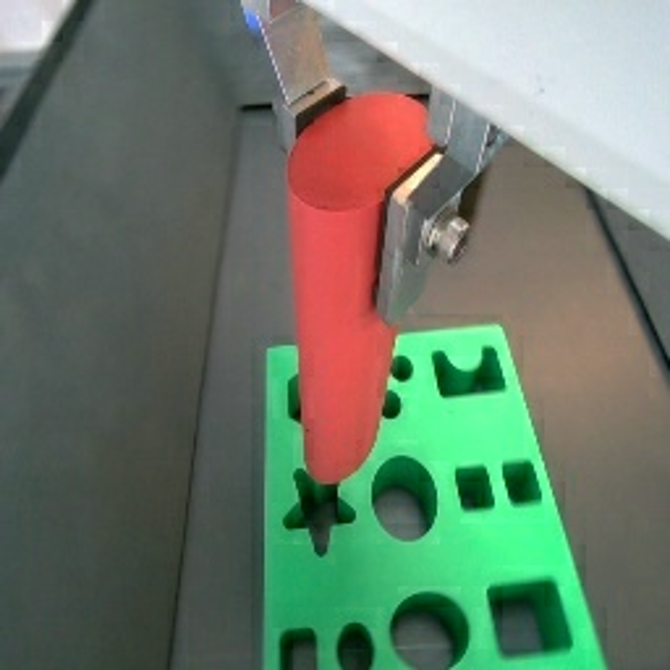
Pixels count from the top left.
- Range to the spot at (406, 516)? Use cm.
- 36.5 cm from the camera.
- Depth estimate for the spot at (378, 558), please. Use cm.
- It's 30.6 cm away.
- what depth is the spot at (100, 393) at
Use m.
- Maybe 0.345 m.
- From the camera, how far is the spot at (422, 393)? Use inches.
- Its depth is about 14.4 in.
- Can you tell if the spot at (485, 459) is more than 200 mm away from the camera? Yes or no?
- Yes
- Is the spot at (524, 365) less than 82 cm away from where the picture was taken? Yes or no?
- Yes
